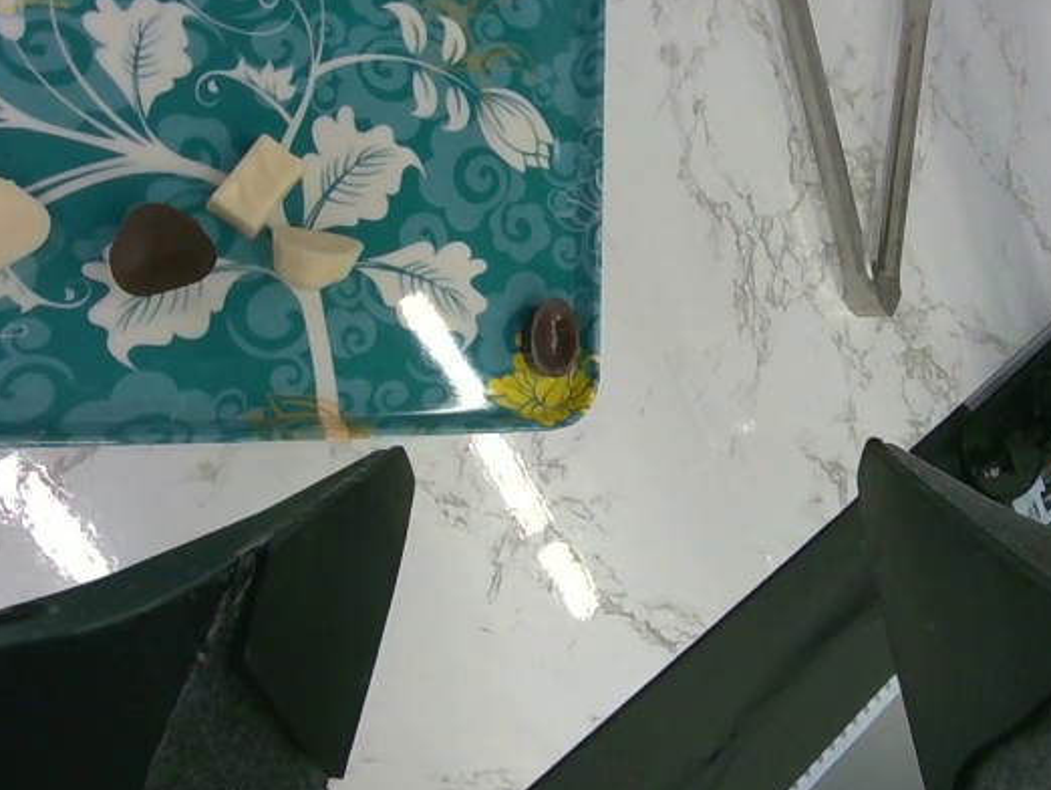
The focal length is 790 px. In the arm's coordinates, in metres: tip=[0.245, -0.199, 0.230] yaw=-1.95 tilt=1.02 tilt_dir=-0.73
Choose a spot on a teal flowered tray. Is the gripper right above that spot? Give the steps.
Teal flowered tray: pixel (401, 29)
Where the gripper would land: (390, 431)
Offset right in the picture ~ 0.000 m
Offset up in the picture ~ 0.173 m
Picture right, in the arm's axes = (cos(yaw), sin(yaw)) = (cos(-1.95), sin(-1.95)) = (-0.370, -0.929)
Picture up, in the arm's axes = (-sin(yaw), cos(yaw)) = (0.929, -0.370)
Move = offset right * picture right + offset up * picture up = 0.000 * (-0.370, -0.929) + 0.173 * (0.929, -0.370) = (0.161, -0.064) m
Goal = tip + move = (0.245, -0.199) + (0.161, -0.064) = (0.406, -0.263) m
Length of the move = sqrt(0.161**2 + (-0.064)**2) = 0.173 m
Lined up (within 0.02 m)? 0.173 >= 0.02, so no
